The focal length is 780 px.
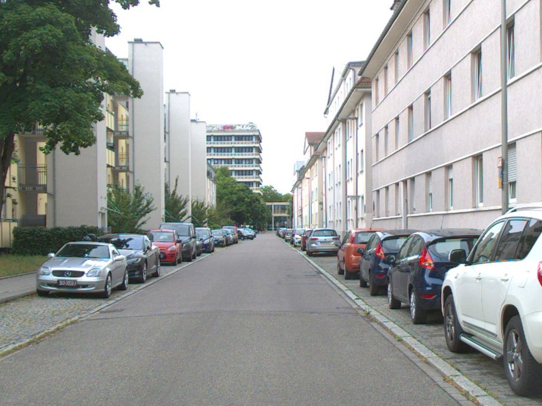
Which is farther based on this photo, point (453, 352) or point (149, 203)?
point (149, 203)

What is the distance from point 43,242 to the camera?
36.5 metres

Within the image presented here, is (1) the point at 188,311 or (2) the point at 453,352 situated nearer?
(2) the point at 453,352

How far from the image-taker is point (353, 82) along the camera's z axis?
59.9 meters

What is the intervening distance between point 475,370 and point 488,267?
1.09 meters

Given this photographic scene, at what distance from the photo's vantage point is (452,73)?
2582cm

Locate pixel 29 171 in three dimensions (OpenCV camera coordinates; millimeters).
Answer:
(-13514, -1659, 44980)

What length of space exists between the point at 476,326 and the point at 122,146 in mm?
64072

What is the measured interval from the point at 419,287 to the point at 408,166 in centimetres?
2260

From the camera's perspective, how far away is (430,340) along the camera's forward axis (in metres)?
10.4

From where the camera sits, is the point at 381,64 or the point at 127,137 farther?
the point at 127,137

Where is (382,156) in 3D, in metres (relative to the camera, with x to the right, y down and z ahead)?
(6.05, -2.41, 42.14)

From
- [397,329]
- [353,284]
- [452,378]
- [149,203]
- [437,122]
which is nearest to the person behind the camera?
[452,378]

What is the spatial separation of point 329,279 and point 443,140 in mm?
6976

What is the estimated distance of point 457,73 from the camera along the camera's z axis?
25115 millimetres

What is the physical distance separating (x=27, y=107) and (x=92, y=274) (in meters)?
9.45

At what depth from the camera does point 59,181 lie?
4159 cm

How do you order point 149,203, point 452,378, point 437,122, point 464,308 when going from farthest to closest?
point 149,203
point 437,122
point 464,308
point 452,378

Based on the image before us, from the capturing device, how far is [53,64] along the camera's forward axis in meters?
30.9

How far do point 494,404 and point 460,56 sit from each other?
1957 cm

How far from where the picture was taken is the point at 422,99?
31.0 metres

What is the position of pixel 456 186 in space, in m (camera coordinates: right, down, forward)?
(6.11, -0.51, 25.40)

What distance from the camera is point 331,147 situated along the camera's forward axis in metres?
76.7
